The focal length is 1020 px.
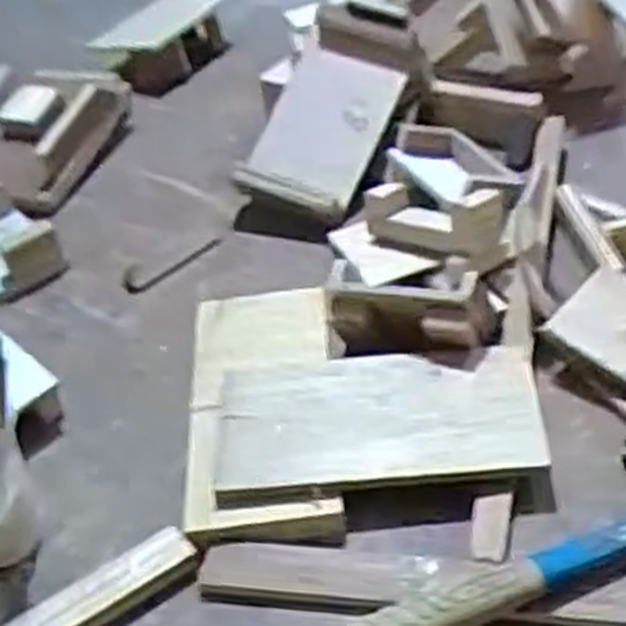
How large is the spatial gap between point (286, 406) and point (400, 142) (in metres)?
0.311

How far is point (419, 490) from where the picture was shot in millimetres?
576

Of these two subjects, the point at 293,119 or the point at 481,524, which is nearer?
the point at 481,524

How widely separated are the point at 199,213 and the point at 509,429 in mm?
398

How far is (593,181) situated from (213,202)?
32.3 cm

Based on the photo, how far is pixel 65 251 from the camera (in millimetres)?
841

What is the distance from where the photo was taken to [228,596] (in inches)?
21.76

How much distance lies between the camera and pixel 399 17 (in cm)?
88.1

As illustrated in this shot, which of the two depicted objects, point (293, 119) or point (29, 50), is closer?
point (293, 119)

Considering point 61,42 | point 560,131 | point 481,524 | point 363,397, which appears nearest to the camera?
point 481,524

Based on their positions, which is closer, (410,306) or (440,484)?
(440,484)

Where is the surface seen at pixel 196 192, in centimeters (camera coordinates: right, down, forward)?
(-10.1, -10.4, 90.4)

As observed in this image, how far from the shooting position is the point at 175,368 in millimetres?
709

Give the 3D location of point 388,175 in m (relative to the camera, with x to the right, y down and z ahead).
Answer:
(0.059, -0.106, 0.801)

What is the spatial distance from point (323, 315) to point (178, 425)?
123 millimetres

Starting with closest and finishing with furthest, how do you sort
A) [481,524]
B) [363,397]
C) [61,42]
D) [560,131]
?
[481,524] → [363,397] → [560,131] → [61,42]

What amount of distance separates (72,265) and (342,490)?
1.174 feet

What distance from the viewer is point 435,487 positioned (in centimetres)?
57.5

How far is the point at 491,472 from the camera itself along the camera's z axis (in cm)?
57.4

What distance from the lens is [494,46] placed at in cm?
98.3

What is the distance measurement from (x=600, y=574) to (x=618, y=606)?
1.9 centimetres

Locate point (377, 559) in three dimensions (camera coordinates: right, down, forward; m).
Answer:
(0.035, 0.136, 0.553)

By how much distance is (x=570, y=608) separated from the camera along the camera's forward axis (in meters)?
0.512
